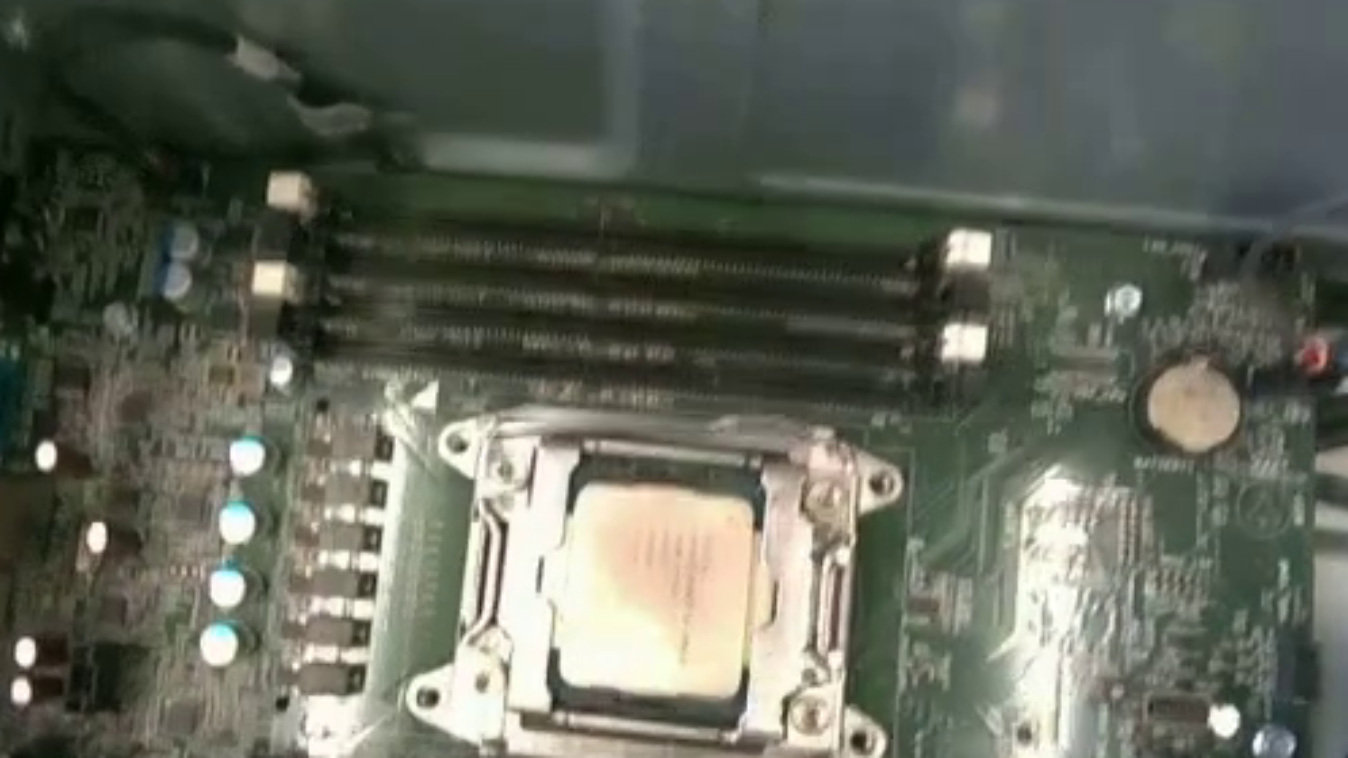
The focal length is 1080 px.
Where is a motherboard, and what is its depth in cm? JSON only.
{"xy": [499, 515], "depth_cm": 24.2}
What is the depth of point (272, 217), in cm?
23.9
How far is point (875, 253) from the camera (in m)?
0.244
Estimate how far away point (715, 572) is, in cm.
23.7
